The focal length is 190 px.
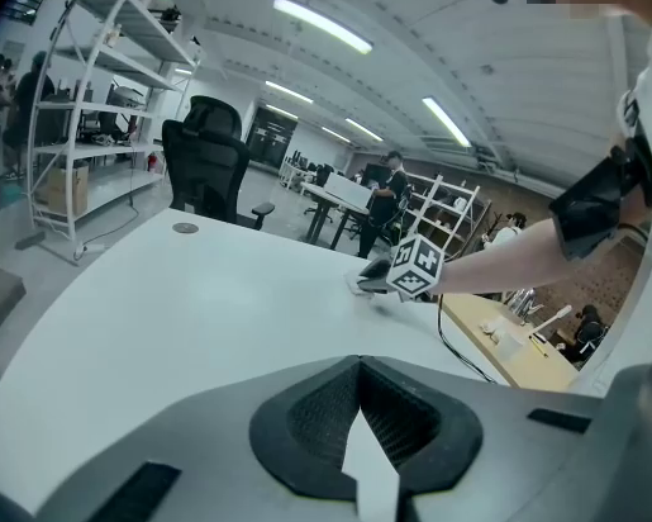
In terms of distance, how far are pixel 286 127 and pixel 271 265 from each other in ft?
20.962

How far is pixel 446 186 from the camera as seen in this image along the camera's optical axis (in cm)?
328.0

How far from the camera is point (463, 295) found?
2.499 ft

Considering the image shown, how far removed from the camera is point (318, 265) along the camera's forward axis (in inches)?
19.02

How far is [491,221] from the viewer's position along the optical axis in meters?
2.752

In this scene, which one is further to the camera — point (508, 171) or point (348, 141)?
point (348, 141)

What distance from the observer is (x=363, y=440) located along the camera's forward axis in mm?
154

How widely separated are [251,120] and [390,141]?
4.361 m

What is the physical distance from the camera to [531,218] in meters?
2.159

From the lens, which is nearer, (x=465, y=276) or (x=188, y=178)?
(x=465, y=276)

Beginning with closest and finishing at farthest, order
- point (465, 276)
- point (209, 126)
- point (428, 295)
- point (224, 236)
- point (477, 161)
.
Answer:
1. point (465, 276)
2. point (428, 295)
3. point (224, 236)
4. point (209, 126)
5. point (477, 161)

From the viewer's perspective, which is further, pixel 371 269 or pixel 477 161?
pixel 477 161

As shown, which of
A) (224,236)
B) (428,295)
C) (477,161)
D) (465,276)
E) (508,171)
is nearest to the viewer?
(465,276)

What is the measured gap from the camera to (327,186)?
2295 millimetres

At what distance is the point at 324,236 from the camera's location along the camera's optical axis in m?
3.212

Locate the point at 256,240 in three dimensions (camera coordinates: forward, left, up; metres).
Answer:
(0.475, 0.175, 0.052)

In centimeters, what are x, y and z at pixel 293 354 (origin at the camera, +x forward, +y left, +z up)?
(23.4, 4.5, -11.9)

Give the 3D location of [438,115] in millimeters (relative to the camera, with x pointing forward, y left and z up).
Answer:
(2070, -1541, 2124)

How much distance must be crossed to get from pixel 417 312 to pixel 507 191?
4.081 m

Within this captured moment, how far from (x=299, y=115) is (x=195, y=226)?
20.593ft

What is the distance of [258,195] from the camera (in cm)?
401.6

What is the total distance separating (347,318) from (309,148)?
6.248 m

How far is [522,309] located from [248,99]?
23.532 feet
